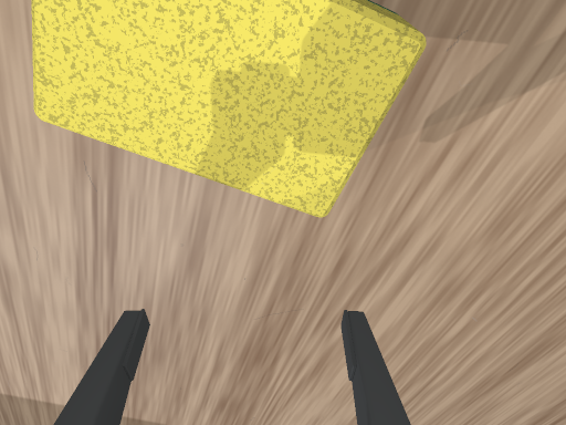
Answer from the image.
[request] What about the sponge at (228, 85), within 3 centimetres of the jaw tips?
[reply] nope
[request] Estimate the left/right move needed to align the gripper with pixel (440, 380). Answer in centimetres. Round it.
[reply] right 12 centimetres
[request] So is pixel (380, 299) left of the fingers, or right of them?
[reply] right
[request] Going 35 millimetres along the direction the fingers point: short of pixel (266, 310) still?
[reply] yep
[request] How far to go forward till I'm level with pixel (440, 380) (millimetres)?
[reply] 45 millimetres
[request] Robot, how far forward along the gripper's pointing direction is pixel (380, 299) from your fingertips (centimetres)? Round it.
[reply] 5 centimetres
